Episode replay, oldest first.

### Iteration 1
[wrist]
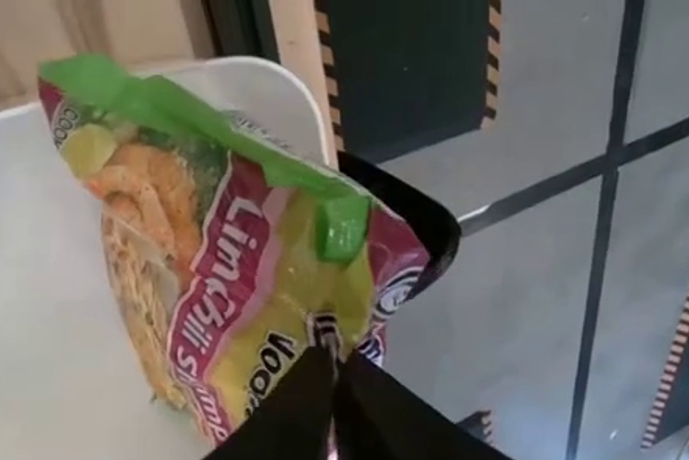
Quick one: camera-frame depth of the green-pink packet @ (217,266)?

11.4 cm

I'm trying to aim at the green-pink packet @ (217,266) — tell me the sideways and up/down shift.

left 2.5 cm, then up 1.9 cm


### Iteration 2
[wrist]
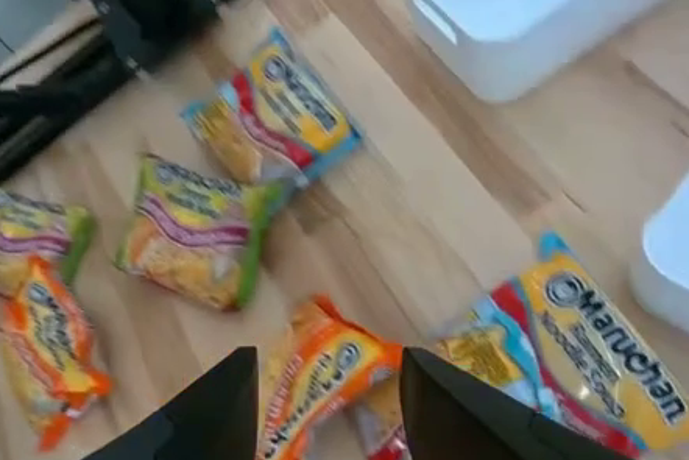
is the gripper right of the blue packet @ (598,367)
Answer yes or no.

no

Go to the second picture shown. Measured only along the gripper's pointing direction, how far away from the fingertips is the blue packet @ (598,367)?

15.2 cm

